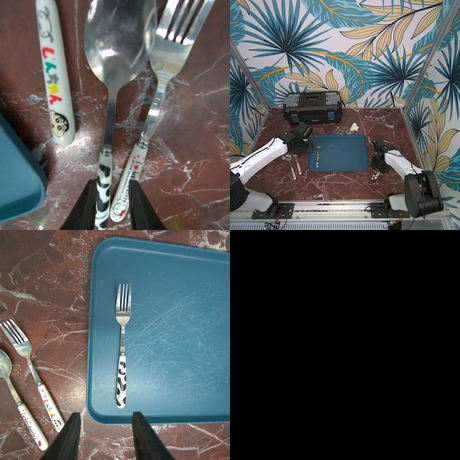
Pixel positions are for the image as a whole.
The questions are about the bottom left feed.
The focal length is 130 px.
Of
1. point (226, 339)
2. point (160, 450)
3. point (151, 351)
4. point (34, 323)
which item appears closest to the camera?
point (160, 450)

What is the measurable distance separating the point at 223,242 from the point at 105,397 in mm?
311

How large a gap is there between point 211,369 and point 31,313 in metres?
0.316

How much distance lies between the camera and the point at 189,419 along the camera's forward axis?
0.810 ft

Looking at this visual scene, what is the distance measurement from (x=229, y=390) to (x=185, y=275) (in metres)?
0.217

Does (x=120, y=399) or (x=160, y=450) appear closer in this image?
(x=160, y=450)

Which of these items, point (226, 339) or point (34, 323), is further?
point (226, 339)

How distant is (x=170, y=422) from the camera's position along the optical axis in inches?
9.34

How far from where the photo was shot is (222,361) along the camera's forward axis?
0.809 ft

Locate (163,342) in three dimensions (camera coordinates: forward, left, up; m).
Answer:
(0.220, -0.080, 0.005)

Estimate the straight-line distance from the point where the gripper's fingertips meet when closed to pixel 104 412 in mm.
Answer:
140

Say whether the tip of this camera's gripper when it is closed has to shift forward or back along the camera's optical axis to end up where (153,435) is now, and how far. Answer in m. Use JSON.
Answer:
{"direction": "back", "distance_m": 0.023}

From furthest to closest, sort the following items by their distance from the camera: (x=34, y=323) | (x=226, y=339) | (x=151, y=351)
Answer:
(x=226, y=339), (x=151, y=351), (x=34, y=323)

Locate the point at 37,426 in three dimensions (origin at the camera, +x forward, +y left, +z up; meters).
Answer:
(0.198, 0.125, -0.123)

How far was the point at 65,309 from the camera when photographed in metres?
0.193

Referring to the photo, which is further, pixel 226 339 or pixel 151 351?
pixel 226 339

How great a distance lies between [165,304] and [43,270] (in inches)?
7.57

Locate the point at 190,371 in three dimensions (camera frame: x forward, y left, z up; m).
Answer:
(0.237, -0.131, -0.044)

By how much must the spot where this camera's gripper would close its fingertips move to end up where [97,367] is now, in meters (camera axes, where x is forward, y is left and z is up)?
(0.113, 0.023, 0.016)

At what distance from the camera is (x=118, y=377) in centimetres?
20.6

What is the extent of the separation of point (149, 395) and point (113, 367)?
8.1cm

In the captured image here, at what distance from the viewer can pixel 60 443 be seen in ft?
0.208

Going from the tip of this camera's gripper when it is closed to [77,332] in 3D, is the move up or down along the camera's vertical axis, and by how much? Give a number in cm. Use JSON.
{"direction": "up", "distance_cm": 6.9}

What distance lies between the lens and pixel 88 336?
0.624ft

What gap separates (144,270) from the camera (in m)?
0.202

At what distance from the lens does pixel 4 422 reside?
196mm

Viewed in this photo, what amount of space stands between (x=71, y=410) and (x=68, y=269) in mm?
211
